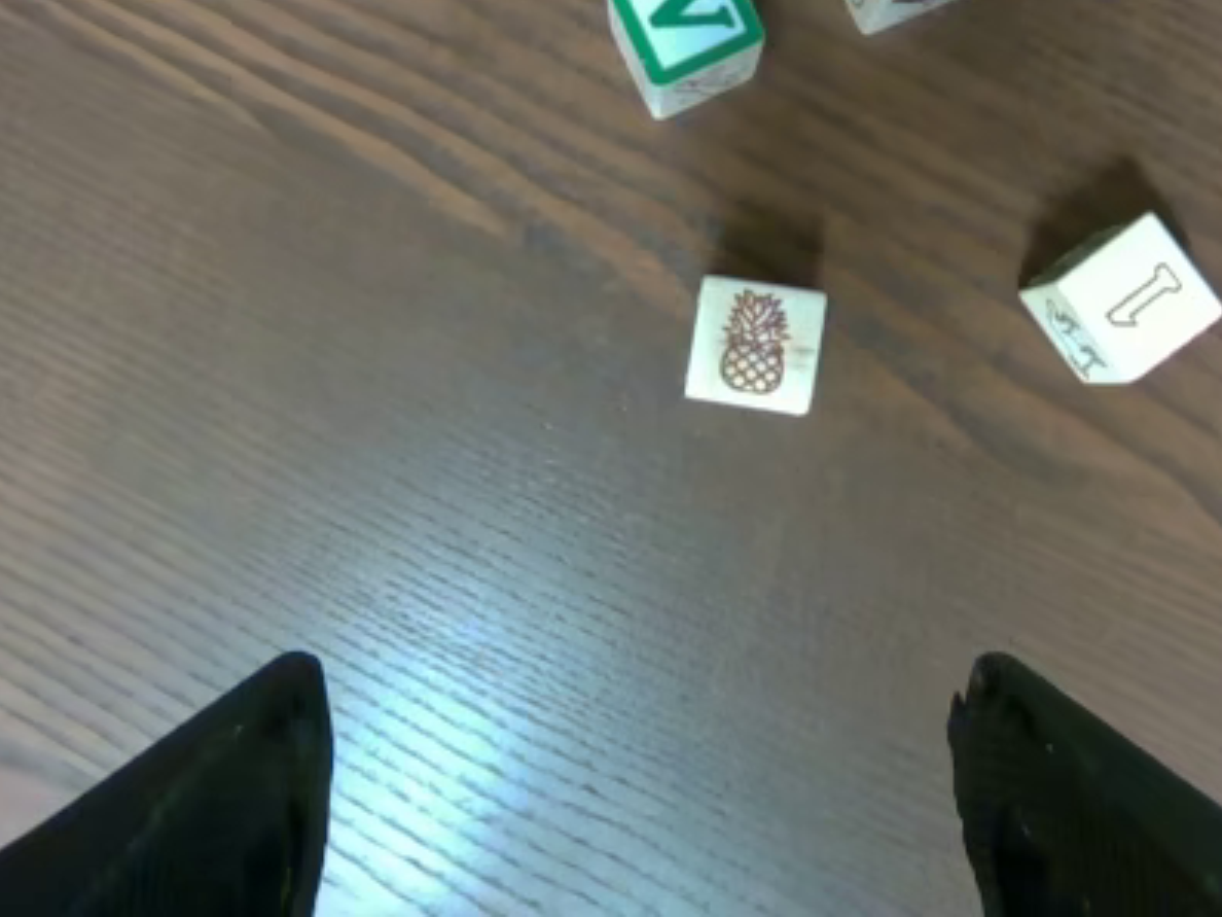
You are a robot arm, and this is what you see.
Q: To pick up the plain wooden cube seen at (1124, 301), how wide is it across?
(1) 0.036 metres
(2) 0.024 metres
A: (1) 0.036 metres
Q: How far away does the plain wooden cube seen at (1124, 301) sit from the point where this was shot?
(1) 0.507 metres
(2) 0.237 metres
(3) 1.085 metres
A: (2) 0.237 metres
